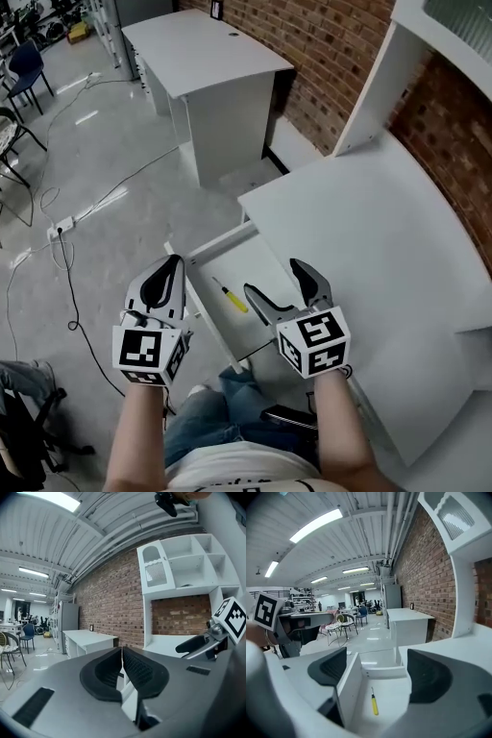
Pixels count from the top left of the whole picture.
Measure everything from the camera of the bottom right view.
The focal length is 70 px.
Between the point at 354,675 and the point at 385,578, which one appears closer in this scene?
the point at 354,675

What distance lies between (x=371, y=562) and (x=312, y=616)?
12.589ft

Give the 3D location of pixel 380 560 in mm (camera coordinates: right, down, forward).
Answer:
(421, -2279, 2555)

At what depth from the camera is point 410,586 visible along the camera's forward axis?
5.092 feet

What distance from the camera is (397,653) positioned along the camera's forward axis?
3.242ft

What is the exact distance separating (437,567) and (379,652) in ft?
5.61

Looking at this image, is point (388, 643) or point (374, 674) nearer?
point (374, 674)

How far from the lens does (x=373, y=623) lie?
330.2 cm

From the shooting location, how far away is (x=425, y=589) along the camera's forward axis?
0.94 metres

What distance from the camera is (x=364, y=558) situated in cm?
255.2

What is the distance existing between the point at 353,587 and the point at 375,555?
2.38m

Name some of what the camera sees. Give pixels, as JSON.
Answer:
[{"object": "screwdriver", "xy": [374, 703]}]

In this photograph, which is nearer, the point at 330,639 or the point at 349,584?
the point at 330,639

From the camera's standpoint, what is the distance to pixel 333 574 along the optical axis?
12.101 feet

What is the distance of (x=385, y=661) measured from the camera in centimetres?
113.5

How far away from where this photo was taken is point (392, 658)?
117.2 cm

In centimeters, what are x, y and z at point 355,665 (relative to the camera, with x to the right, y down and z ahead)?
(-7.1, 25.2, 32.4)

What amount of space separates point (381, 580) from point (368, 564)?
120.1 centimetres
